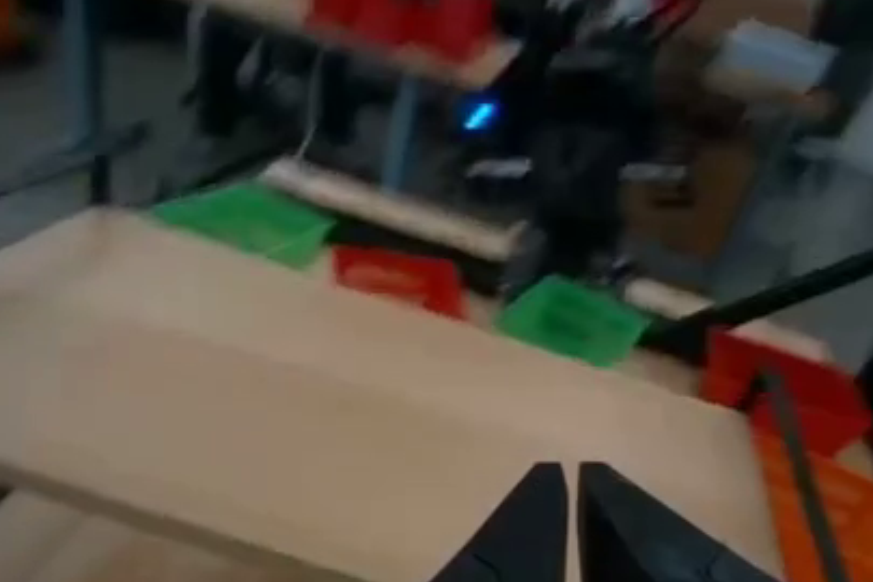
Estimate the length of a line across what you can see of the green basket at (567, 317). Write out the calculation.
Actual span ≈ 12.9 cm
Edges: (516, 299), (633, 343)
Span in the image = √((633 − 516)² + (343 − 299)²) = 125 px
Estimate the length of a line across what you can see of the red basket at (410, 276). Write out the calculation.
Actual span ≈ 12.9 cm
Edges: (332, 255), (460, 292)
Span in the image = √((460 − 332)² + (292 − 255)²) = 133 px
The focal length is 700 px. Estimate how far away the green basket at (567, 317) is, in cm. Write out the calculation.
Distance = focal length × actual span / span in the image = 700 × 12.9 / 125 = 72.2 cm
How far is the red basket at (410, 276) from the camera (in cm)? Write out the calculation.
Distance = focal length × actual span / span in the image = 700 × 12.9 / 133 = 67.9 cm
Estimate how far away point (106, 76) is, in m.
3.408
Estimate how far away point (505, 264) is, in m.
0.808
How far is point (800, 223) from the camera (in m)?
4.262
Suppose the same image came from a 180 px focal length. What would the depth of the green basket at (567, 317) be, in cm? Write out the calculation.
Distance = focal length × actual span / span in the image = 180 × 12.9 / 125 = 18.6 cm
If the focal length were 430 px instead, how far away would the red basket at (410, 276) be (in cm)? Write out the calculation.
Distance = focal length × actual span / span in the image = 430 × 12.9 / 133 = 41.7 cm
